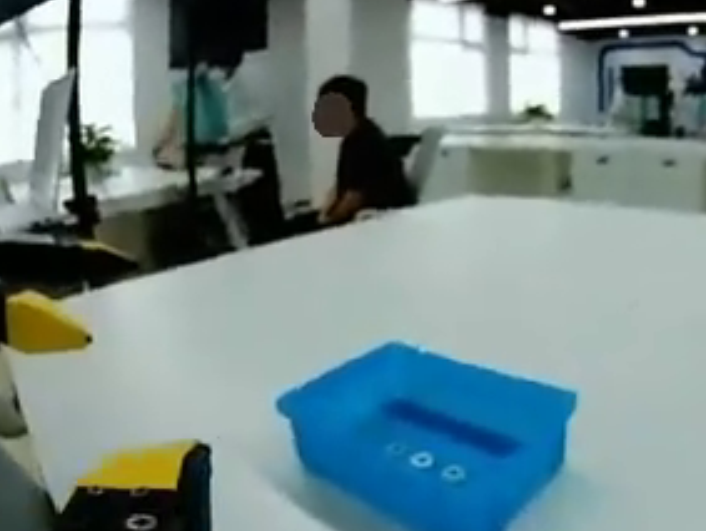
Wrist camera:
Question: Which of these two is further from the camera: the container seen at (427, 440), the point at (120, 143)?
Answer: point at (120, 143)

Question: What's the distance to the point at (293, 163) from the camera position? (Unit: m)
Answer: 4.790

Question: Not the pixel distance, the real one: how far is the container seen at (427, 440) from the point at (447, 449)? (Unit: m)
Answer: 0.019

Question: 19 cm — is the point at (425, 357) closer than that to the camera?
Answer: No.

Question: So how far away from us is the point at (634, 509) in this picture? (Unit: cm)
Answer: 25.8

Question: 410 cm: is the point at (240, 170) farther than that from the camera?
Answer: No.

